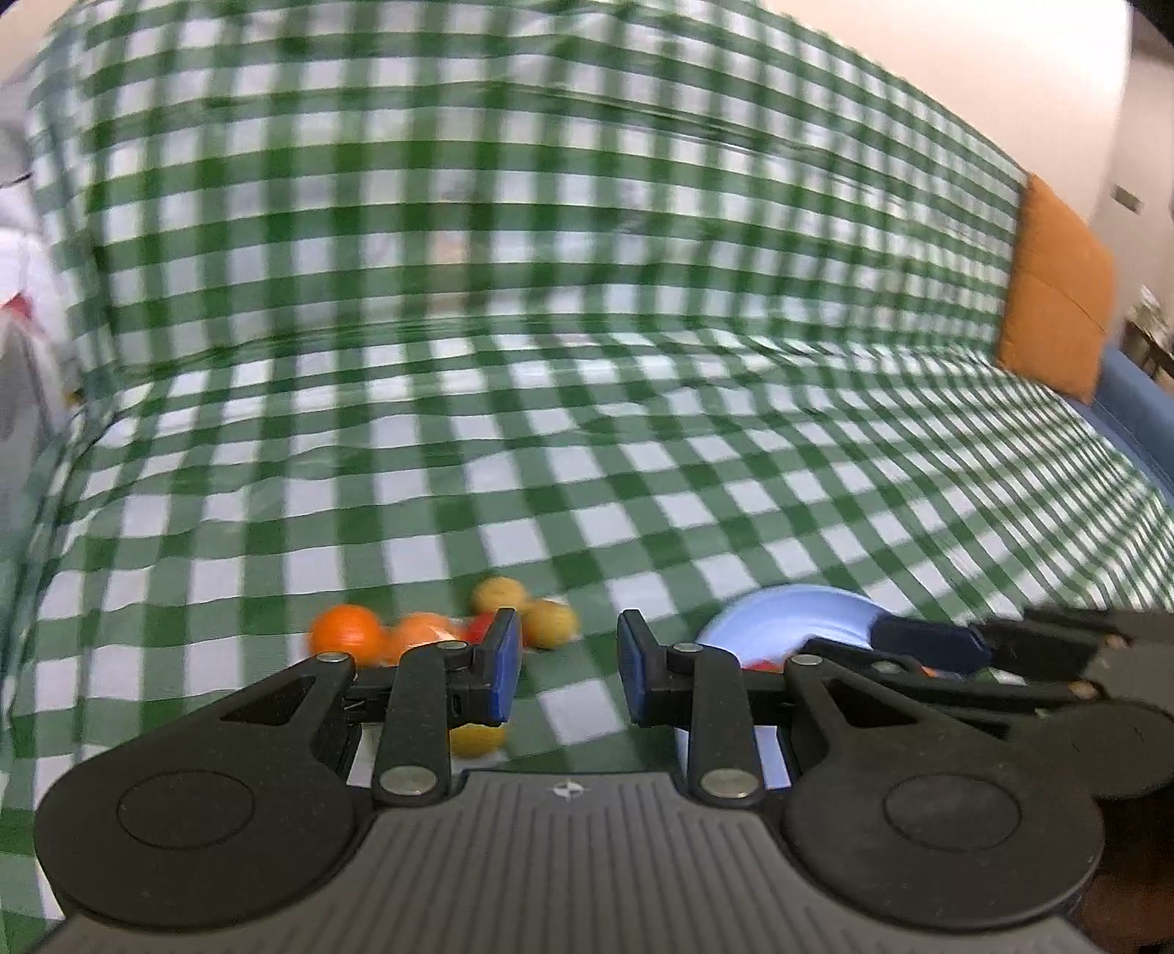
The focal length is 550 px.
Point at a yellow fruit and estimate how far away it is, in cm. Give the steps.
Pixel: (548, 624)
Opposite edges: (550, 600), (550, 648)
Apparent size = 648 - 600 = 48 px
True size ~ 2.5 cm
Depth = focal length * true size / apparent size = 550 * 2.5 / 48 = 28.6 cm
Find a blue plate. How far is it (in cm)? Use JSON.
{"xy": [768, 624], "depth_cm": 29.9}
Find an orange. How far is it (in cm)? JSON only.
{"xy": [348, 627], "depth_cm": 23.5}
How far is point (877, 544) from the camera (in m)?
0.389
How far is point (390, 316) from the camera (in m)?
0.465
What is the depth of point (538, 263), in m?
0.494
